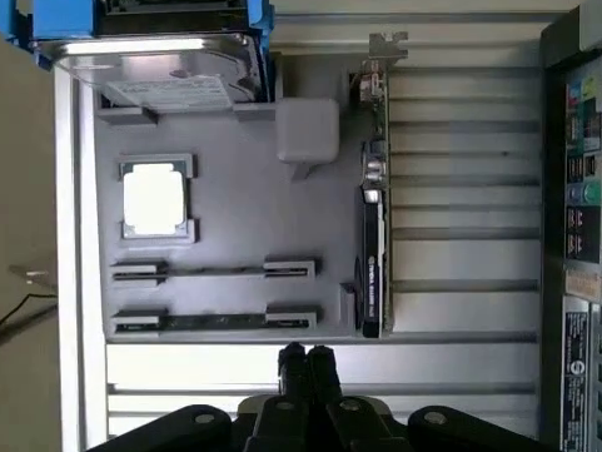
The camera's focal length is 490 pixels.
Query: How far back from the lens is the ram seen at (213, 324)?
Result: approx. 351 mm
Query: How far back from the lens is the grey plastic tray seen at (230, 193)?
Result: approx. 357 mm
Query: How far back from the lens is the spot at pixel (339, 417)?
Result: approx. 109 mm
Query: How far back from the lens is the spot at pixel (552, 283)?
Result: approx. 363 mm
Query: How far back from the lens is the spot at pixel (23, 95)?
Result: approx. 1179 mm
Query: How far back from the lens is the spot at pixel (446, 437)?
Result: approx. 101 mm
